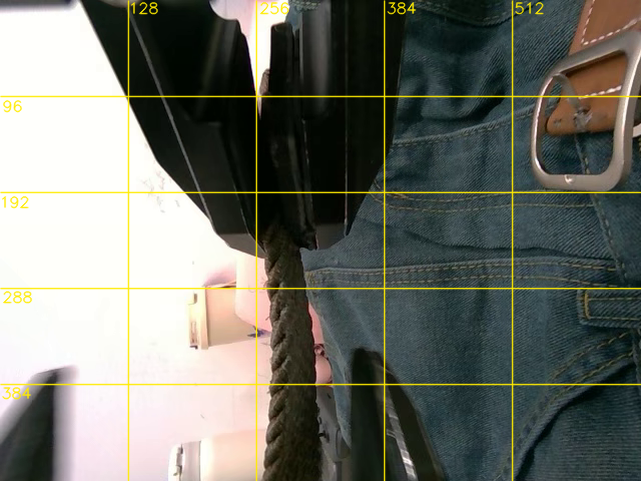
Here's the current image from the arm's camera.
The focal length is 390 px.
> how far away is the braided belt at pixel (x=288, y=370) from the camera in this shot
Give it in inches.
It's about 3.1 inches away.
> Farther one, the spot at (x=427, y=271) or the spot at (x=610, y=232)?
The spot at (x=427, y=271) sits farther back.
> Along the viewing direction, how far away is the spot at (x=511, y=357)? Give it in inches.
Somewhere near 5.9 inches.
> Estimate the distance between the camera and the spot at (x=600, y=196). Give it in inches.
About 4.8 inches from the camera.
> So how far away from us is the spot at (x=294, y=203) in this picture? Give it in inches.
The spot at (x=294, y=203) sits about 2.9 inches away.
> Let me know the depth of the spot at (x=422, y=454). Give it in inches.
Its depth is about 2.8 inches.
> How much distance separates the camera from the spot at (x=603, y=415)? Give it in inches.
Its depth is about 4.7 inches.
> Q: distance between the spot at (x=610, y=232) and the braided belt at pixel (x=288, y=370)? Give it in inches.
Roughly 4.2 inches.
